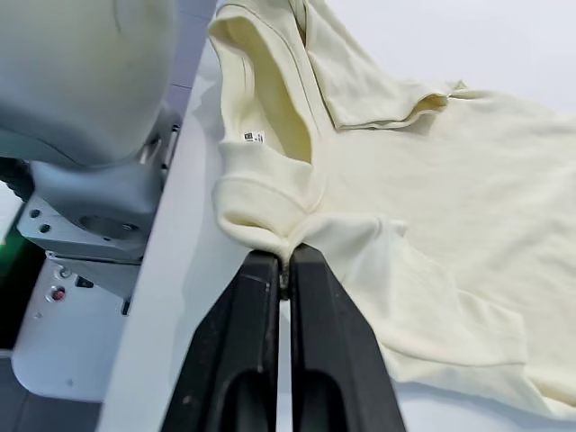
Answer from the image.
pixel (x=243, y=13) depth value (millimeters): 195
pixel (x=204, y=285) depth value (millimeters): 159
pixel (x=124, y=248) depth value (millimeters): 277
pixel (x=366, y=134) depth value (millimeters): 238
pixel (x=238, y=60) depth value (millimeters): 196
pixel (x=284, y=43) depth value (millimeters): 206
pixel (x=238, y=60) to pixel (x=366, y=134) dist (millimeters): 119
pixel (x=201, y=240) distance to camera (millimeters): 171
